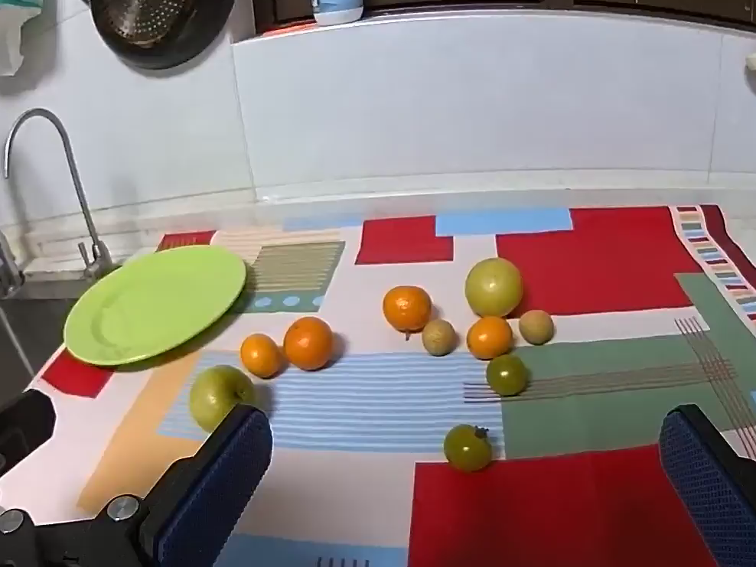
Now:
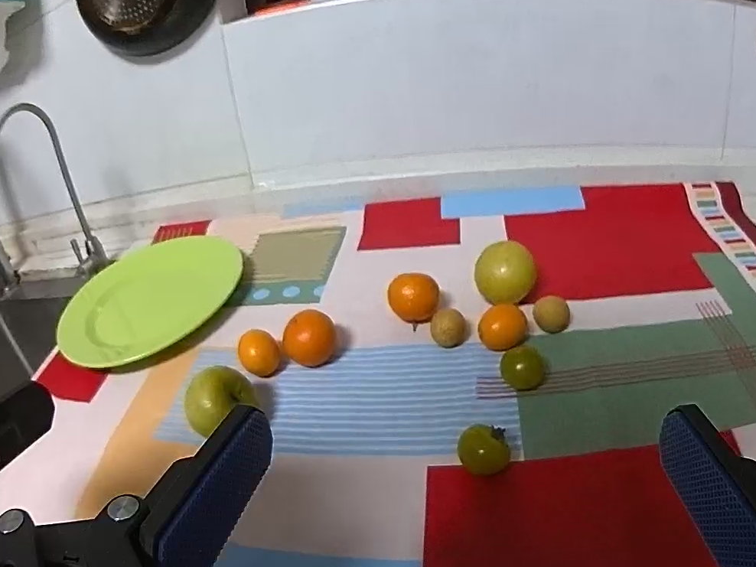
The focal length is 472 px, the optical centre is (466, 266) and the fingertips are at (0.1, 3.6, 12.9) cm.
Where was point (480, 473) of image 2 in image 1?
[464, 469]
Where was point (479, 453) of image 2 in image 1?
[464, 450]
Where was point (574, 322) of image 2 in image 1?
[557, 335]
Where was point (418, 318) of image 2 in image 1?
[411, 328]
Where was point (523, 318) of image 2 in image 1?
[509, 330]
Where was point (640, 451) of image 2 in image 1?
[616, 453]
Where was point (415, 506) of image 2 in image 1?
[402, 499]
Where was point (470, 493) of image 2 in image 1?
[454, 488]
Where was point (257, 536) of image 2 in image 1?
[254, 524]
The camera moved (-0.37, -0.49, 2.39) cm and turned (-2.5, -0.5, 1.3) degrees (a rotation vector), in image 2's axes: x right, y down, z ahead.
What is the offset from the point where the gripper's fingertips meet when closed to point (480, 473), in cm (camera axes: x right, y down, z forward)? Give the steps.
Same point in image 1: (464, 469)
Lens distortion: small
Without the rotation = (464, 469) rotated by (2.5, 0.5, -1.3) degrees = (472, 445)
Disparity in y = 445 - 473 = -28 px
Pixels from centre = 445 - 266 = 179 px
Depth = (focal length * move down - pixels from centre * move ahead) / disparity = (472 * (-0.49) - 179 * 2.39) / (-28) = (-231.28 - 427.81) / (-28) = -659.09 / (-28) = 23.5 cm
Right of the camera ≈ 0.7 cm
Down from the camera ≈ 11.0 cm
Offset = (right, down, depth) - fingertips = (0.7, 11.0, 23.5) - (0.1, 3.6, 12.9) = (0.6, 7.4, 10.6) cm
Would closing now pinch that exact spot? no
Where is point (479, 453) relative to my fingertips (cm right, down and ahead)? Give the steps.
Same point in image 1: (464, 450)
Lens distortion: small
Without the rotation = (464, 450) rotated by (2.5, 0.5, -1.3) degrees = (472, 427)
Disparity in y = 427 - 453 = -26 px
Pixels from centre = 427 - 266 = 161 px
Depth = (focal length * move down - pixels from centre * move ahead) / disparity = (472 * (-0.49) - 161 * 2.39) / (-26) = (-231.28 - 384.79) / (-26) = -616.07 / (-26) = 23.7 cm
Right of the camera ≈ 0.7 cm
Down from the camera ≈ 9.9 cm
Offset = (right, down, depth) - fingertips = (0.7, 9.9, 23.7) - (0.1, 3.6, 12.9) = (0.6, 6.3, 10.8) cm
Would closing now pinch that exact spot? no
